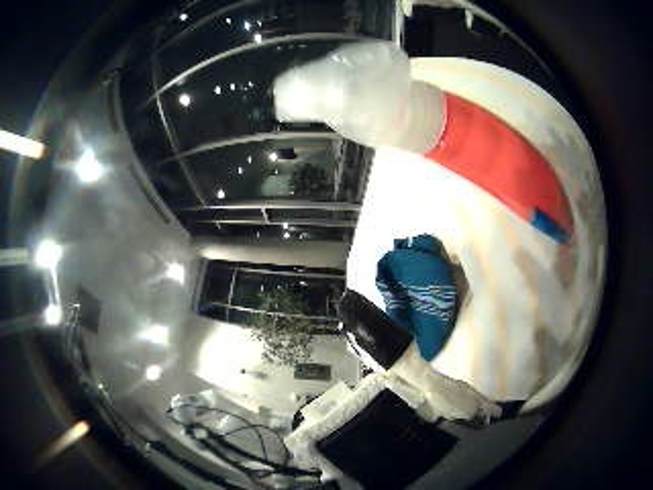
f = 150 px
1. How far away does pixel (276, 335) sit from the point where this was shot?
Looks like 213.0cm.
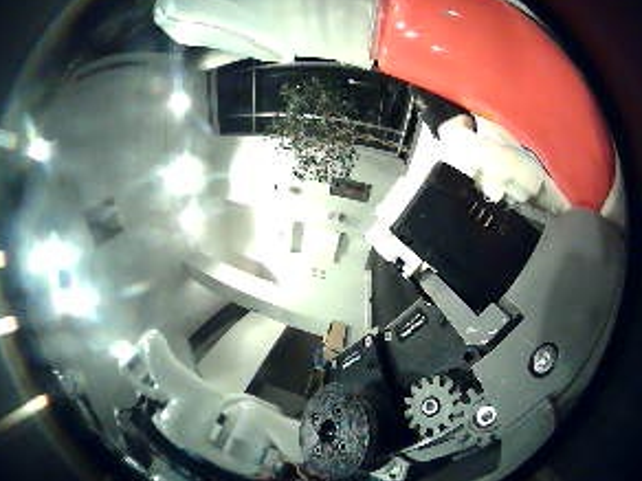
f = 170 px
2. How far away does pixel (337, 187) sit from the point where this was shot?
Looks like 296.5cm.
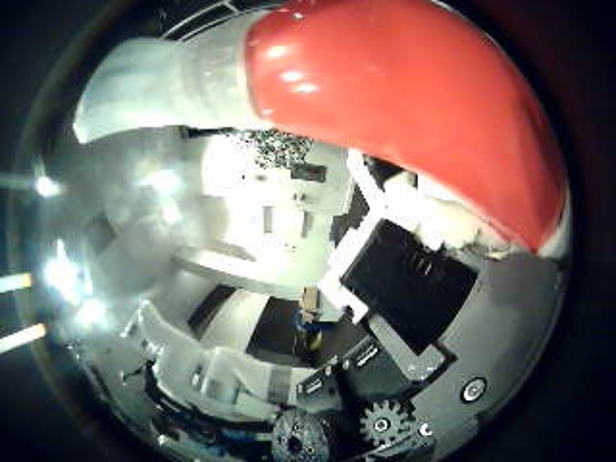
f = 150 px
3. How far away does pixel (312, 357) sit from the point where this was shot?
Looks like 341.6cm.
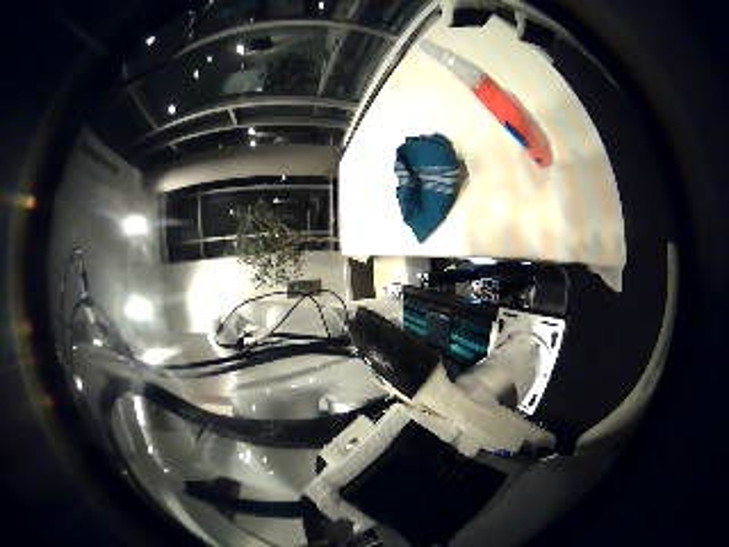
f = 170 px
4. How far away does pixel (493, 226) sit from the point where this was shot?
Looks like 33.2cm.
